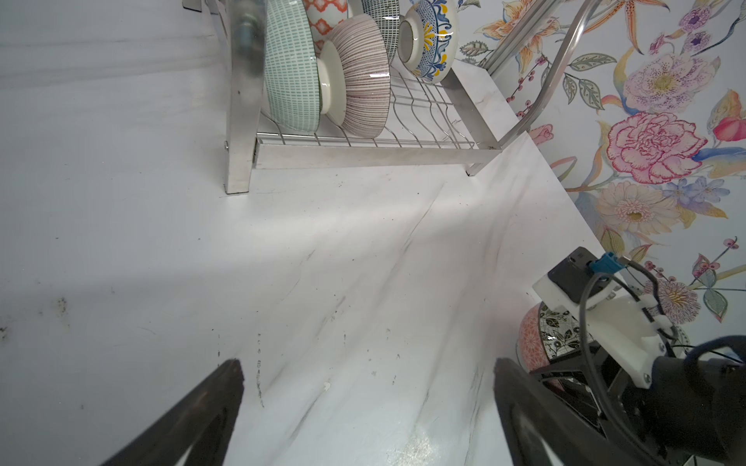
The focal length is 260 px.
Operator: Determine whether the blue-white yellow-centred bowl at (429, 40) is positioned to the right of the gripper in the frame.
Robot: yes
Operator: Left of the end effector or right of it, where's the pale green bowl at (288, 68)?
Robot: left
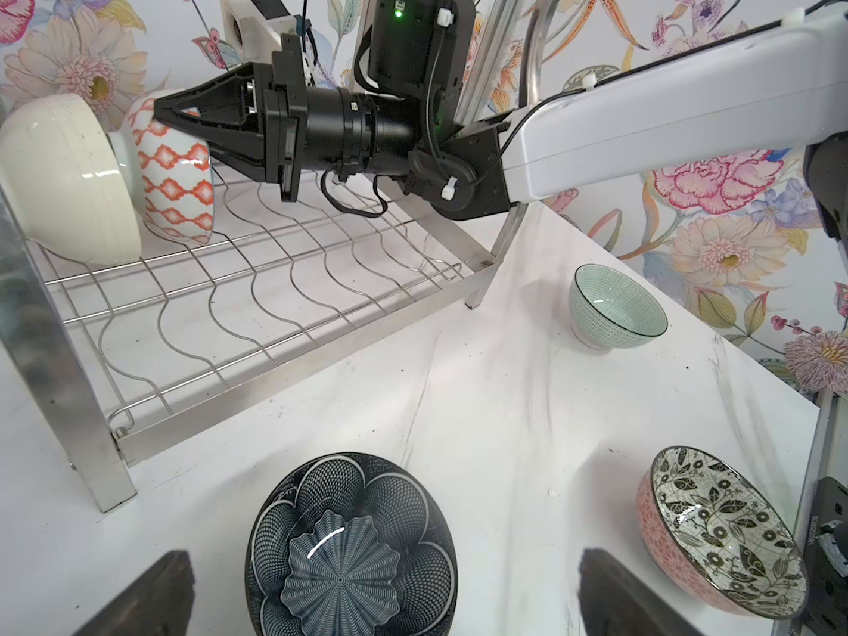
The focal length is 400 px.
Operator: Determine whether the dark navy flower-shaped bowl at (350, 574) is positioned to the right of the gripper in the frame.
Robot: no
